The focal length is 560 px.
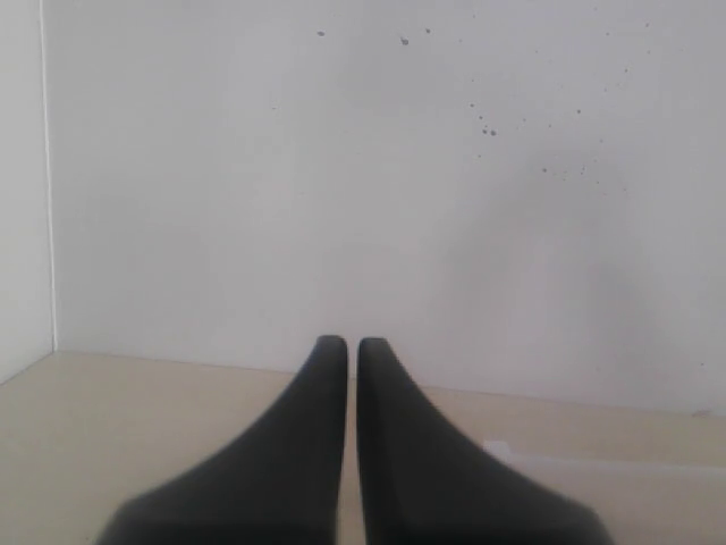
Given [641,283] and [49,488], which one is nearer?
[49,488]

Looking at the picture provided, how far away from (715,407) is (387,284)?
0.42 meters

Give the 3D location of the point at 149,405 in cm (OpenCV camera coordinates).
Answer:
(-23.9, 17.9, 63.4)

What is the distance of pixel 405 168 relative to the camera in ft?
2.09

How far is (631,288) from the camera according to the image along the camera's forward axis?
2.119 ft

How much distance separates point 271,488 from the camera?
61 millimetres

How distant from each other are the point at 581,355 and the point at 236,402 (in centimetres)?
41.3

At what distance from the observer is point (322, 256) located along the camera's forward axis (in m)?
0.68

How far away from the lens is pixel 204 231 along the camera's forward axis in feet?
2.27

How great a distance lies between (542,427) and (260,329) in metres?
0.36

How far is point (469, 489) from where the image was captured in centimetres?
6.2

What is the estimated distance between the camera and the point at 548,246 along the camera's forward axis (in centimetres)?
64.4

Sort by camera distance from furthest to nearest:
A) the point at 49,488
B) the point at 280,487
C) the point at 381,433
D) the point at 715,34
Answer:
1. the point at 715,34
2. the point at 49,488
3. the point at 381,433
4. the point at 280,487

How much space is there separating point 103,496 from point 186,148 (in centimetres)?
38.0

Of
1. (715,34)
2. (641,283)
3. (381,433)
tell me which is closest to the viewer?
(381,433)

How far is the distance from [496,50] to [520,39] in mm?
26

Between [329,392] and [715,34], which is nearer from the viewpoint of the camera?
[329,392]

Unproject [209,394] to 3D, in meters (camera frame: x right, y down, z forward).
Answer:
(-0.180, 0.174, 0.665)

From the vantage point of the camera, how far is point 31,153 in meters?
0.67

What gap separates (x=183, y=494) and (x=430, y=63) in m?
0.59

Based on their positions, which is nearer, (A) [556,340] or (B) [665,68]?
(B) [665,68]

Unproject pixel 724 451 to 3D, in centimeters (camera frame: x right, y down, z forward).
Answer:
(38.4, 21.5, 59.5)

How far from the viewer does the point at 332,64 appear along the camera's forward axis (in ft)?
2.02
